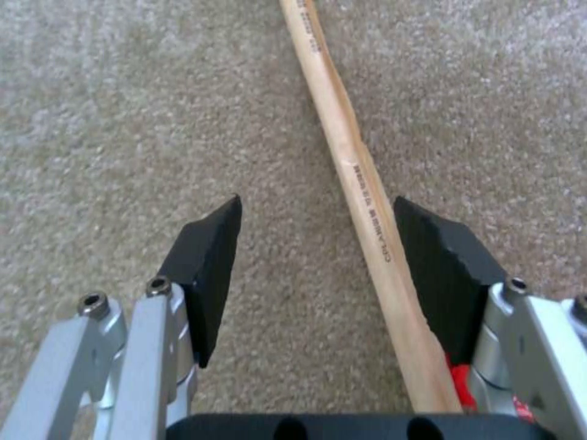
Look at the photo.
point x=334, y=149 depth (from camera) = 15cm
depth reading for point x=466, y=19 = 17cm
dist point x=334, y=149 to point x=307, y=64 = 4cm
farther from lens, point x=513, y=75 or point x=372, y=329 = point x=513, y=75
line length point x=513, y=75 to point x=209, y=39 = 17cm
